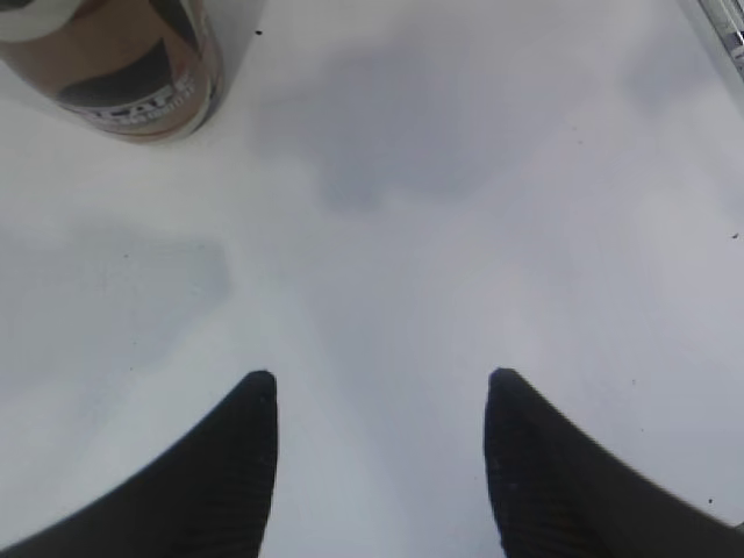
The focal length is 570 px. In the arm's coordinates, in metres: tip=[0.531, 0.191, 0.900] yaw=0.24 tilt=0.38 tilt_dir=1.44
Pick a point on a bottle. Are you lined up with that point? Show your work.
Bottle: at (133, 64)
Where the gripper would land: (336, 331)
Error right in the picture ≈ -0.059 m
Error up in the picture ≈ 0.081 m
Picture right, in the arm's axes = (cos(yaw), sin(yaw)) = (cos(0.24), sin(0.24)) = (0.971, 0.238)
Picture up, in the arm's axes = (-sin(yaw), cos(yaw)) = (-0.238, 0.971)
Move = error right × picture right + error up × picture up = -0.059 × (0.971, 0.238) + 0.081 × (-0.238, 0.971) = (-0.077, 0.065) m
New position = tip + move = (0.531, 0.191) + (-0.077, 0.065) = (0.454, 0.256) m
Distance to move = √((-0.077)² + 0.065²) = 0.101 m
Lined up (within 0.02 m)? 0.101 ≥ 0.02, so no
